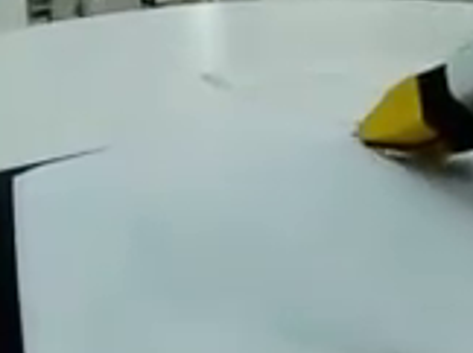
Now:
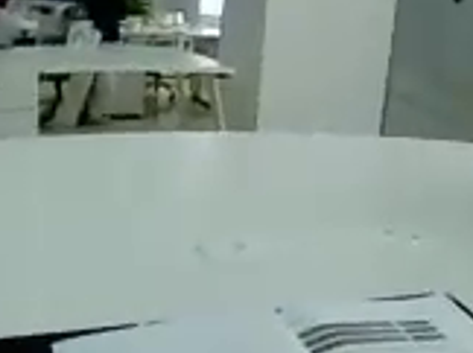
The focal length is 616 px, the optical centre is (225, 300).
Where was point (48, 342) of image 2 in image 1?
[9, 176]
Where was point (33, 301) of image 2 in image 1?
out of view
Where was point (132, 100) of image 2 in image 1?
hidden
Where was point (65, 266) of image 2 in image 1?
[40, 110]
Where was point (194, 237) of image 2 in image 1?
[200, 71]
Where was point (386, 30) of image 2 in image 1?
out of view
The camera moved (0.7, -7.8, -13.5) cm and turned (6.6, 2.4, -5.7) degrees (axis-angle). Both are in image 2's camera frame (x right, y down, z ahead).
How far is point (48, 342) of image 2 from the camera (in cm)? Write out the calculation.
In image 1: (9, 176)
Lens distortion: too large to triangulate
Depth ~ 47.0 cm
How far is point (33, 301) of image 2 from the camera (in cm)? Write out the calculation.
In image 1: out of view, so can't triangulate
Depth ~ 52.8 cm
